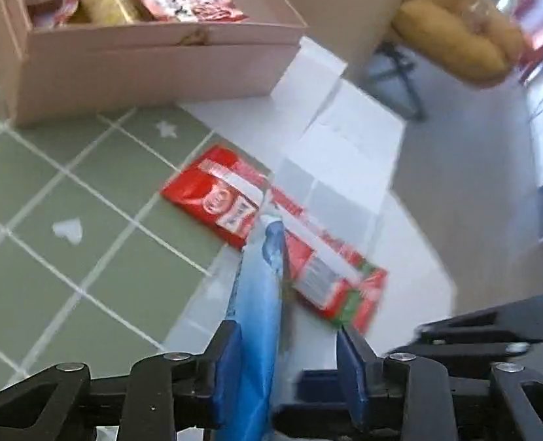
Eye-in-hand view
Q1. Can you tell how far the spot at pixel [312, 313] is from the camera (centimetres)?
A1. It's roughly 27.4 cm from the lens.

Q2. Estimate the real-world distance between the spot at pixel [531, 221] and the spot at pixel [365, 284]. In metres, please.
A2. 2.173 m or so.

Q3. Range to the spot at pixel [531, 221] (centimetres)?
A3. Close to 211.6 cm.

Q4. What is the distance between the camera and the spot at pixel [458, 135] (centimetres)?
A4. Depth: 224.2 cm.

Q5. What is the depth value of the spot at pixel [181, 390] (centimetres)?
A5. I'd estimate 9.5 cm.

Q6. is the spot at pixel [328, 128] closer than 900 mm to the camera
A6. yes

